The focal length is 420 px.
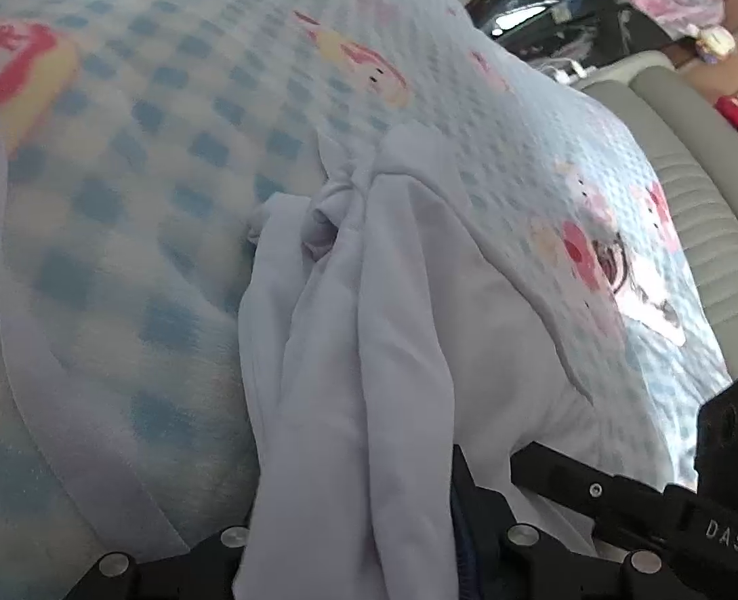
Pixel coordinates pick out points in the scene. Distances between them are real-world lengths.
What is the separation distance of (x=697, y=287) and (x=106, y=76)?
42.31 inches

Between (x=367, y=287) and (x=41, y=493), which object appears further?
(x=367, y=287)

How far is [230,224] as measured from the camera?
132mm

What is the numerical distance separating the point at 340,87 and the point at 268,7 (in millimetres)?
112

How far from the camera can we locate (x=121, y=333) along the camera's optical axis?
90 millimetres

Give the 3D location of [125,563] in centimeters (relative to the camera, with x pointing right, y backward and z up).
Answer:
(-4.8, -5.9, -4.9)

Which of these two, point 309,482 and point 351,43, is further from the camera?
point 351,43

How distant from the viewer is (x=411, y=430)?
0.09 meters

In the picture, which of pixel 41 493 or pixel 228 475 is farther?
pixel 228 475

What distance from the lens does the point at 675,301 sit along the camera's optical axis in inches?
25.63

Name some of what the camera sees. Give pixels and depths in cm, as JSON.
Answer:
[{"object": "white garment", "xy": [358, 375], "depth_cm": 9.3}, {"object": "blue checked blanket", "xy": [129, 186], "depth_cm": 11.1}]

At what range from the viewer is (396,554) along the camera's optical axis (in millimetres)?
71

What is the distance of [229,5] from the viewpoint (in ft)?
0.75

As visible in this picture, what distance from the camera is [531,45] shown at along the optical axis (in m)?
1.77

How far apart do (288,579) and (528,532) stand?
0.05 m

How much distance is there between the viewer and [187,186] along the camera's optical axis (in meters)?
0.13

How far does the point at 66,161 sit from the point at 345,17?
38.6 cm

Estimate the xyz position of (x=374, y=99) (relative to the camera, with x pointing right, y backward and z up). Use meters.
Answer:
(0.003, -0.279, 0.146)
